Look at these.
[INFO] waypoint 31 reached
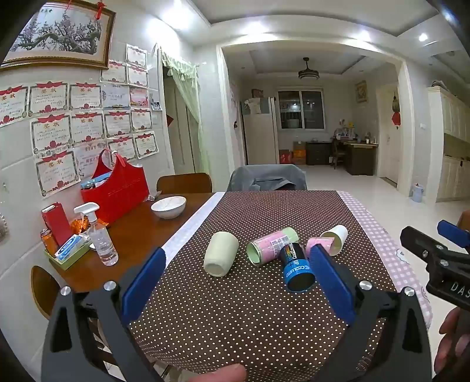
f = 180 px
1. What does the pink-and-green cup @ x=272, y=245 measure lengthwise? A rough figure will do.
About 14 cm.
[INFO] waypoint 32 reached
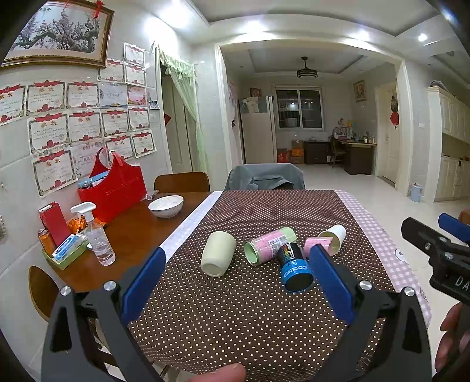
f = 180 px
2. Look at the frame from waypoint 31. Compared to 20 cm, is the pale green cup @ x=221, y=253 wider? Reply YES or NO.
NO
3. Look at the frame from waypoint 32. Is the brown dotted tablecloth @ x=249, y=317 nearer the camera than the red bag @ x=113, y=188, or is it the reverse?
It looks like the brown dotted tablecloth is nearer.
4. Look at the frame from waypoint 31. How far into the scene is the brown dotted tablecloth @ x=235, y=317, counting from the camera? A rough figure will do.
The camera is 30 cm from the brown dotted tablecloth @ x=235, y=317.
